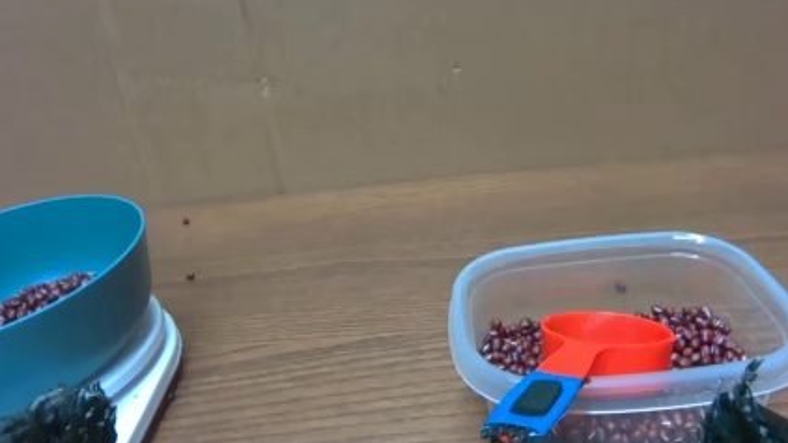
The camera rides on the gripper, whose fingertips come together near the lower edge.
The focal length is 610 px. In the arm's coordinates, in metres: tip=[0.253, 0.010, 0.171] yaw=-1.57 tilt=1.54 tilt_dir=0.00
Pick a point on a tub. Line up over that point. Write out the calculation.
Tub: at (753, 305)
Spot straight below the gripper: below the image
Error right in the image: about 0.157 m
Error up in the image: about 0.177 m
Image right, in the arm's axes = (cos(yaw), sin(yaw)) = (cos(-1.57), sin(-1.57)) = (0.001, -1.000)
Image up, in the arm's axes = (-sin(yaw), cos(yaw)) = (1.000, 0.001)
Move = error right * image right + error up * image up = 0.157 * (0.001, -1.000) + 0.177 * (1.000, 0.001) = (0.177, -0.157) m
Target = tip + move = (0.253, 0.010) + (0.177, -0.157) = (0.430, -0.147) m
Distance to move = sqrt(0.177^2 + (-0.157)^2) = 0.237 m
Lined up before moving (within 0.02 m)? 0.237 >= 0.02, so no
